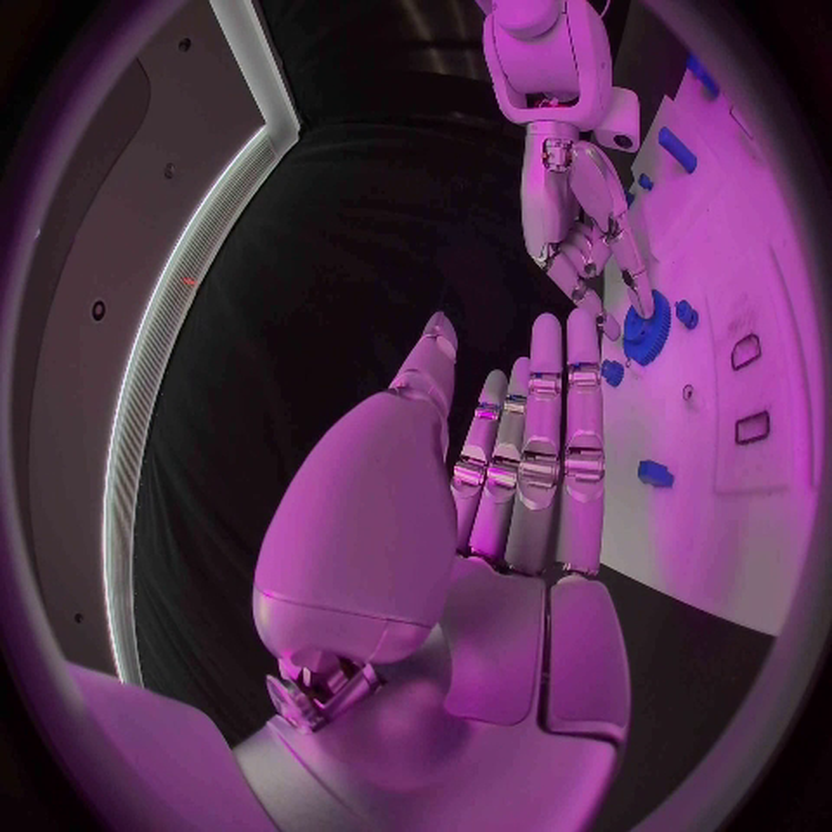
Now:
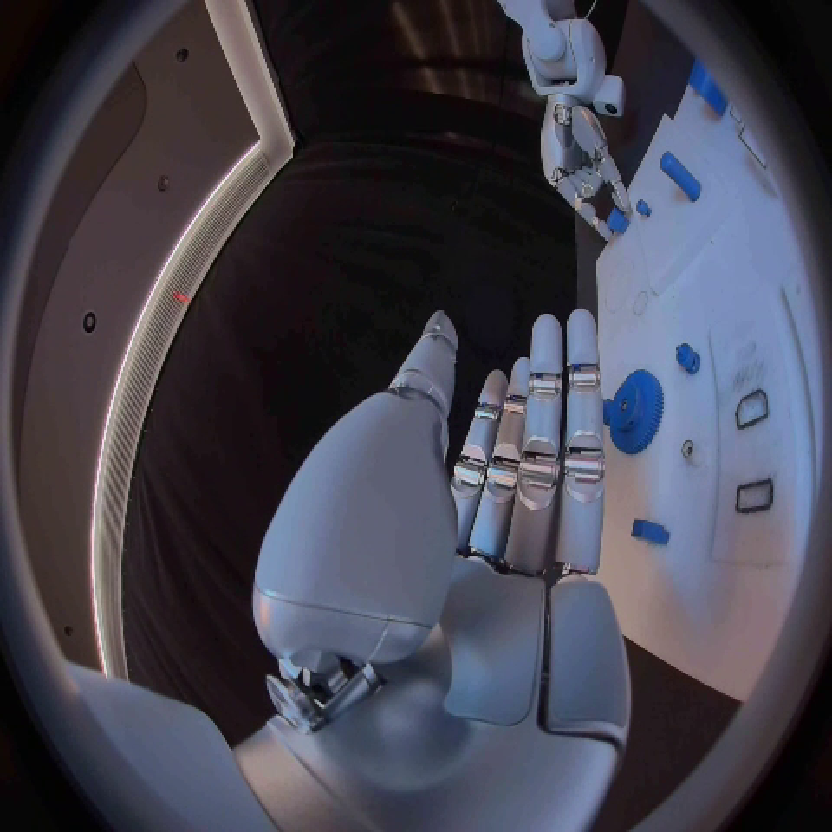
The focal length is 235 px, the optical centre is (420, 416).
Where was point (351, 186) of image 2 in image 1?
[357, 167]
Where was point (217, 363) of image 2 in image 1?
[226, 344]
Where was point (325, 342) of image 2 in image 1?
[334, 318]
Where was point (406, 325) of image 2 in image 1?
[414, 300]
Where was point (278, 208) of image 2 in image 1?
[284, 191]
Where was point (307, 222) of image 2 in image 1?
[314, 204]
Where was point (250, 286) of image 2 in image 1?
[258, 268]
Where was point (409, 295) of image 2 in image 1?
[417, 272]
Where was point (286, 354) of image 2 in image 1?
[296, 332]
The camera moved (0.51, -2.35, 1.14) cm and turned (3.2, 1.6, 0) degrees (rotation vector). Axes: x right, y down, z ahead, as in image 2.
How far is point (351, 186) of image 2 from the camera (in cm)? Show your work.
In image 1: (357, 167)
Lens distortion: too large to triangulate
Depth ~ 87.5 cm
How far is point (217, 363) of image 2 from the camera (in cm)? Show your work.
In image 1: (226, 344)
Lens distortion: too large to triangulate
Depth ~ 72.3 cm
